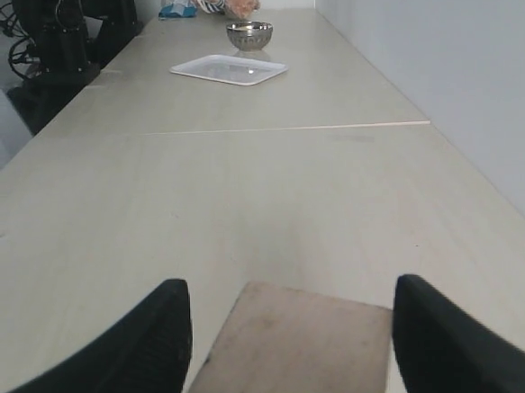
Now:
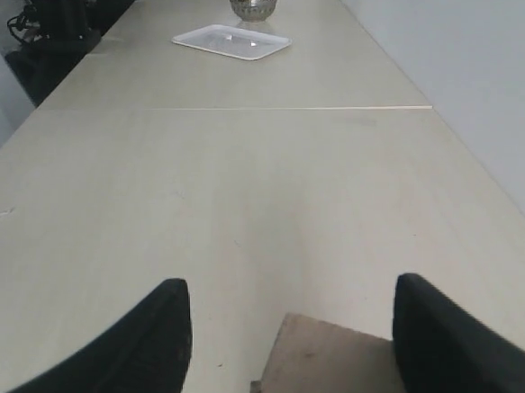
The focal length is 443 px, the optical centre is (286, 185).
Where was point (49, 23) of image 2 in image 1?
[48, 57]
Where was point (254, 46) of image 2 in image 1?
[251, 73]
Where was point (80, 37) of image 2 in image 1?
[79, 69]
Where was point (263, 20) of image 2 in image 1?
[260, 49]
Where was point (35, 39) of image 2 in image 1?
[37, 74]
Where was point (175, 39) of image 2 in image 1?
[172, 69]
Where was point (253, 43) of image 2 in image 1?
[250, 70]
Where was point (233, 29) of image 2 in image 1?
[230, 58]
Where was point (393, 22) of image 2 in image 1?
[386, 44]
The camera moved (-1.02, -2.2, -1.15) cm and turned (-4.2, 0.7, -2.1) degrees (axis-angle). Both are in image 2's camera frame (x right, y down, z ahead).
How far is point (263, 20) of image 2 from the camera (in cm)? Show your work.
Match in image 1: (260, 49)
Lens distortion: small
With the camera's turn undone = (260, 49) rotated by (4.2, -0.7, 2.1) degrees = (260, 11)
Parallax in y = 11 - 20 = -9 px, too small to triangulate
Depth by eye ~ 126.0 cm
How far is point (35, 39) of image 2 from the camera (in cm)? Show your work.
Match in image 1: (37, 74)
Lens distortion: small
With the camera's turn undone = (37, 74) rotated by (4.2, -0.7, 2.1) degrees = (29, 28)
Parallax in y = 28 - 39 = -11 px
Pixels from centre = 28 - 185 = -157 px
Depth = (focal length * move down - pixels from centre * move ahead) / parallax = (443 * (-2.2) - (-157) * (-1.15)) / (-11) = (-974.6 - 180.55) / (-11) = -1155.15 / (-11) = 105.0 cm
